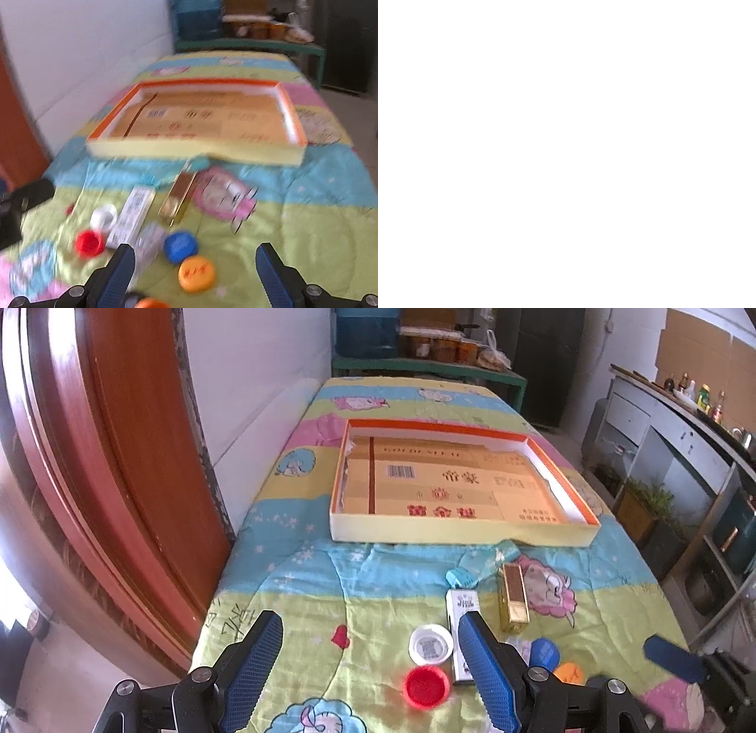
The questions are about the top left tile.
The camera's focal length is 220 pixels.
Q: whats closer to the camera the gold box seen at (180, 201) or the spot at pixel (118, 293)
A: the spot at pixel (118, 293)
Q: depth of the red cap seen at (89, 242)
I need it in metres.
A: 0.195 metres
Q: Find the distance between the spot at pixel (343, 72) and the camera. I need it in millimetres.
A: 1677 millimetres
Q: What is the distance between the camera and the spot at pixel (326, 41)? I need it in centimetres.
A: 155.0 centimetres
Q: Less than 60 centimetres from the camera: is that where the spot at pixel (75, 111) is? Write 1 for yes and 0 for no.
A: 1
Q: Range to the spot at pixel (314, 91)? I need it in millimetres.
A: 455 millimetres
